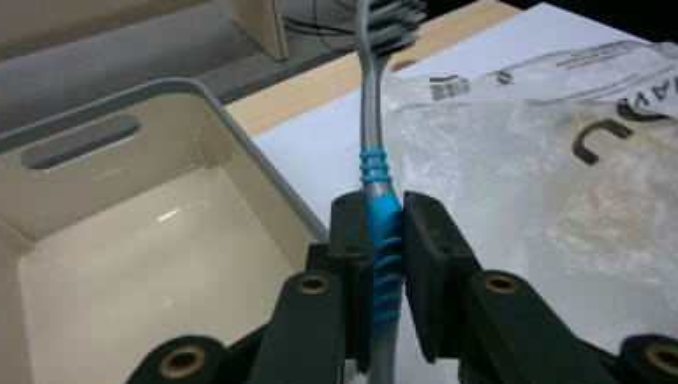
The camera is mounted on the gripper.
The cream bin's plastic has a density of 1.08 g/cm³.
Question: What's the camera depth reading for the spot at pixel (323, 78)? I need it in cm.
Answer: Around 49.5cm.

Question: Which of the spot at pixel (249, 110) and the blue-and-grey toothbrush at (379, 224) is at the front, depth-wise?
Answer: The blue-and-grey toothbrush at (379, 224).

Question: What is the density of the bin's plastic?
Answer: The bin's plastic has a density of 1.08 g/cm³.

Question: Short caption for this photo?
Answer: Gripper holding a toothbrush

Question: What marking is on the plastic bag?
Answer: The clear bag has large dark printed letters and a small barcode.

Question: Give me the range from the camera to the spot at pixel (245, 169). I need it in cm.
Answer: Around 28.4cm.

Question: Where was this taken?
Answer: At a light wooden desk or table

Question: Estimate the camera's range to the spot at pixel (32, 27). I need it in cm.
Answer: Around 125.5cm.

